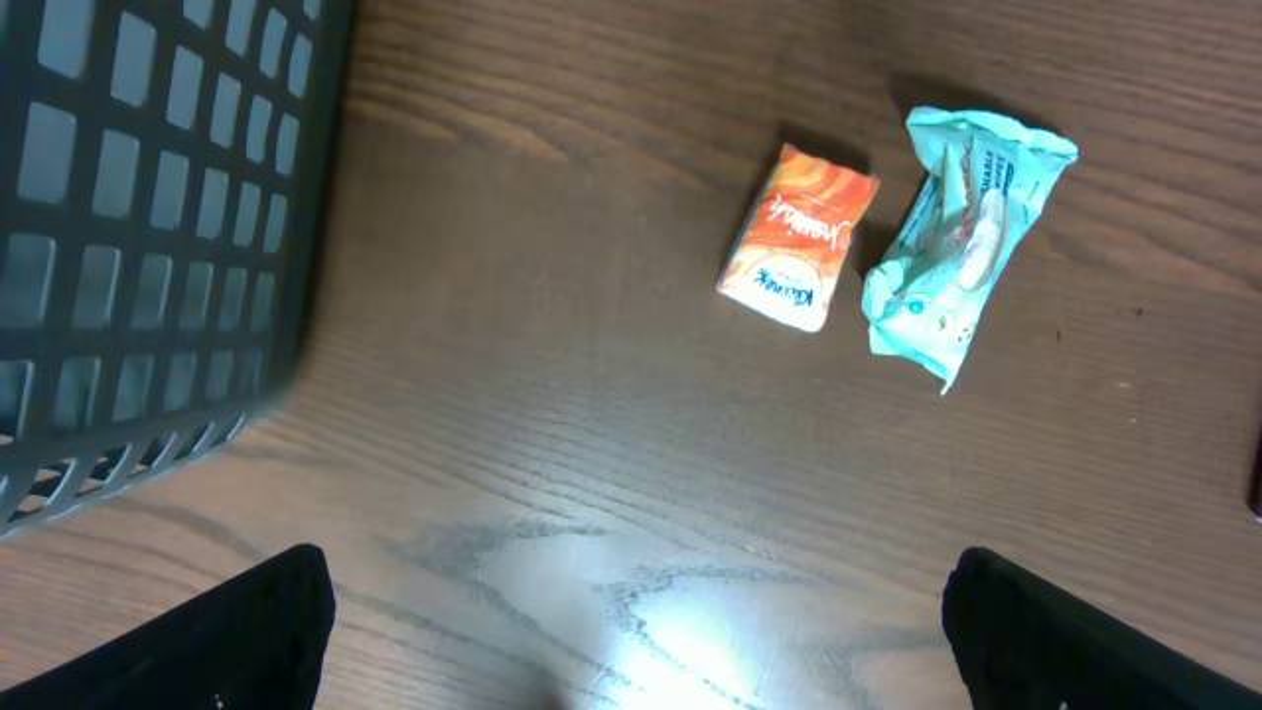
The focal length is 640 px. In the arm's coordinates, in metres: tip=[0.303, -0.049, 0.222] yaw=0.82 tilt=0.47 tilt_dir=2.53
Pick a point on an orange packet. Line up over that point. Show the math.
Orange packet: pixel (785, 259)
Going straight down, the gripper lands at: (666, 425)
Gap right in the image ≈ 0.053 m
Gap up in the image ≈ 0.078 m
Image right, in the arm's axes = (cos(yaw), sin(yaw)) = (cos(0.82), sin(0.82)) = (0.682, 0.731)
Image up, in the arm's axes = (-sin(yaw), cos(yaw)) = (-0.731, 0.682)
Move = gap right · image right + gap up · image up = 0.053 · (0.682, 0.731) + 0.078 · (-0.731, 0.682) = (-0.021, 0.092) m
Target = tip + move = (0.303, -0.049) + (-0.021, 0.092) = (0.282, 0.043) m
Distance to move = √((-0.021)² + 0.092²) = 0.094 m
Lined up before moving (within 0.02 m)? 0.094 ≥ 0.02, so no
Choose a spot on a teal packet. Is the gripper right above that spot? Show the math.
Teal packet: pixel (996, 160)
Going straight down, the gripper lands at: (666, 425)
Gap right in the image ≈ 0.139 m
Gap up in the image ≈ 0.119 m
Image right, in the arm's axes = (cos(yaw), sin(yaw)) = (cos(0.82), sin(0.82)) = (0.682, 0.731)
Image up, in the arm's axes = (-sin(yaw), cos(yaw)) = (-0.731, 0.682)
Move = gap right · image right + gap up · image up = 0.139 · (0.682, 0.731) + 0.119 · (-0.731, 0.682) = (0.008, 0.183) m
Target = tip + move = (0.303, -0.049) + (0.008, 0.183) = (0.311, 0.134) m
Distance to move = √(0.008² + 0.183²) = 0.183 m
Lined up (within 0.02 m)? 0.183 ≥ 0.02, so no
